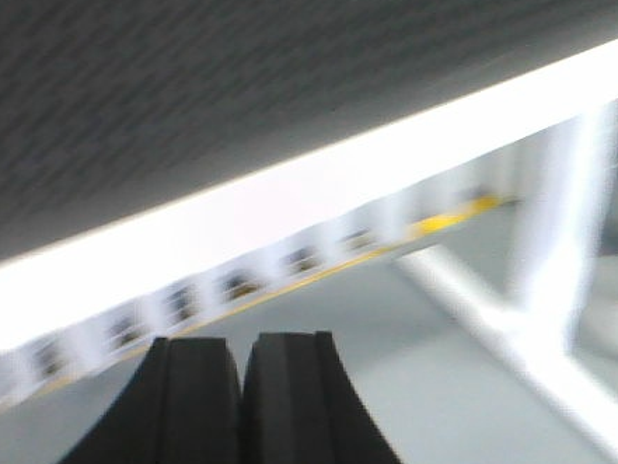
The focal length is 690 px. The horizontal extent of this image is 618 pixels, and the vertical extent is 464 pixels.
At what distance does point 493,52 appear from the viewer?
1.497 ft

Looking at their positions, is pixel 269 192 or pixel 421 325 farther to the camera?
pixel 421 325

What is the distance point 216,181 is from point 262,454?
0.318 m

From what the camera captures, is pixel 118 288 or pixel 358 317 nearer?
pixel 118 288

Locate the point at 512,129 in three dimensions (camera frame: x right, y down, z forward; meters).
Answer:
(0.131, -0.067, 0.463)

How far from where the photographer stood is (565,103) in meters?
0.481

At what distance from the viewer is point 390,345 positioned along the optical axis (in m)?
1.396

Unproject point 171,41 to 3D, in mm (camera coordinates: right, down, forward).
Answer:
(-67, -93, 328)

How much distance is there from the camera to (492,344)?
139.1 cm

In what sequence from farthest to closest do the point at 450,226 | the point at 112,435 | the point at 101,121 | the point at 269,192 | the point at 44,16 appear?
1. the point at 450,226
2. the point at 269,192
3. the point at 101,121
4. the point at 44,16
5. the point at 112,435

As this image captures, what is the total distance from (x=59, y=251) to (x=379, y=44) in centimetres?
21.4

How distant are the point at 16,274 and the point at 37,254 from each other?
15 millimetres

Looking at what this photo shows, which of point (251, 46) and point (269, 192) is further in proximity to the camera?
point (269, 192)

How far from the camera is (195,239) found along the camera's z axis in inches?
14.96

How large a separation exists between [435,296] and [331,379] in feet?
4.663

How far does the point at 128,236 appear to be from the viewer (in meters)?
0.372

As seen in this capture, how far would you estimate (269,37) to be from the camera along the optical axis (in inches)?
14.02

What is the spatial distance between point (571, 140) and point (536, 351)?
1.495 feet

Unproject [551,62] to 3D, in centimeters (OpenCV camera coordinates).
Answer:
(16.6, -11.7, 49.2)

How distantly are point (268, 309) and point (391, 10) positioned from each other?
3.715ft

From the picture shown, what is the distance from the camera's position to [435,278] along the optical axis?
1507 mm

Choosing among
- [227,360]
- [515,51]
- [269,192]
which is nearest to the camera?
[227,360]

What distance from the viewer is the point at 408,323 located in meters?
1.438
